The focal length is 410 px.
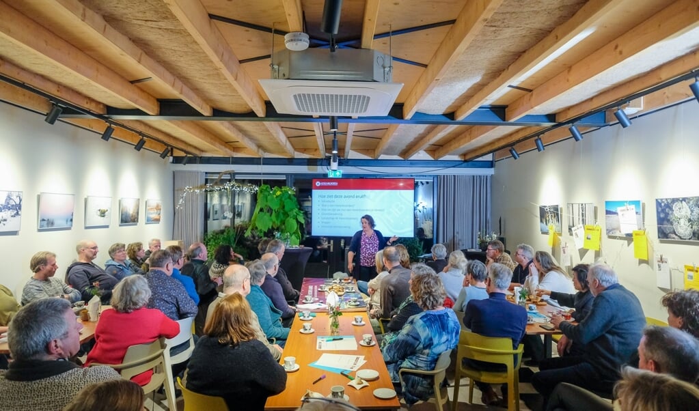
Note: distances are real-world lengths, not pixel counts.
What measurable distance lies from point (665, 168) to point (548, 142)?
2296mm

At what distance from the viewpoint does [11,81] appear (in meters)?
3.41

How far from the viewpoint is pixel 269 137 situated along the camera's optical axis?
21.8ft

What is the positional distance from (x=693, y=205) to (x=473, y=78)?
225 centimetres

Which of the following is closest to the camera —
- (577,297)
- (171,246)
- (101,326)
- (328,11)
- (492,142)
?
(328,11)

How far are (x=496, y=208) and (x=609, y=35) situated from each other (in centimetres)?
580

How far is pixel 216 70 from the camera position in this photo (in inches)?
136

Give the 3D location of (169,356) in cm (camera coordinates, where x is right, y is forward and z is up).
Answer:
(-135, 304, -113)

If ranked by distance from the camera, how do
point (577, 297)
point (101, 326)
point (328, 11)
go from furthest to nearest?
point (577, 297)
point (101, 326)
point (328, 11)

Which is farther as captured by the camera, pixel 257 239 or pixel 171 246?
pixel 257 239

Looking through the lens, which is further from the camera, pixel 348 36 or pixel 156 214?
pixel 156 214

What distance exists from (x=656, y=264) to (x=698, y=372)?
285 centimetres

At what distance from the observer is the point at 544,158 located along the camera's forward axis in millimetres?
6363

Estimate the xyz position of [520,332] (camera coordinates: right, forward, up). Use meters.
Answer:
(1.27, 3.04, -0.95)

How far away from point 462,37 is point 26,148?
4653 millimetres

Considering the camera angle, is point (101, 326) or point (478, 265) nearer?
point (101, 326)

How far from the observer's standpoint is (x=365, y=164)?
27.8ft

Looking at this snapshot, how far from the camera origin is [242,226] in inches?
325

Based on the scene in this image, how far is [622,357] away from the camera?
2771mm

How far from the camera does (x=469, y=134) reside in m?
6.22

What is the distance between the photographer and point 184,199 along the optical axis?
835 cm

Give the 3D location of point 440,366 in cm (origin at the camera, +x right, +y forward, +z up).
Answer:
(60, 267, -106)

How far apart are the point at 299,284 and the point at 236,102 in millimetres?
3437
